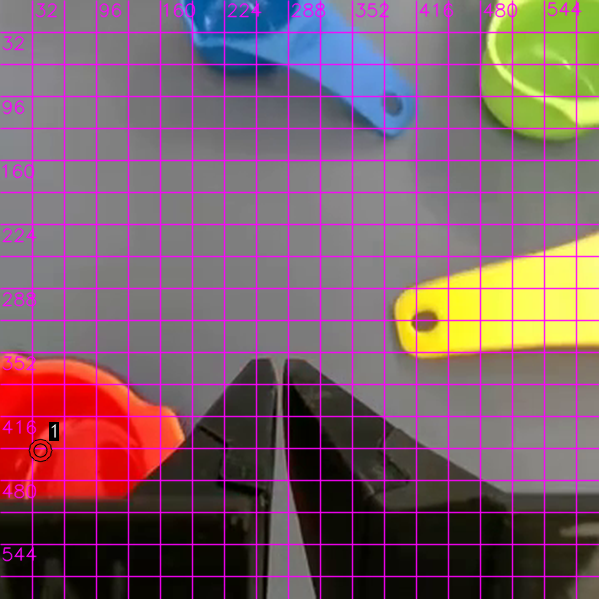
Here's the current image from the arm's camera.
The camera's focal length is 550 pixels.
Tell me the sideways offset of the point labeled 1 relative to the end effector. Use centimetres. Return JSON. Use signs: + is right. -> {"right_cm": -8.1}
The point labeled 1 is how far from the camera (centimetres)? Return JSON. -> {"answer_cm": 19.6}
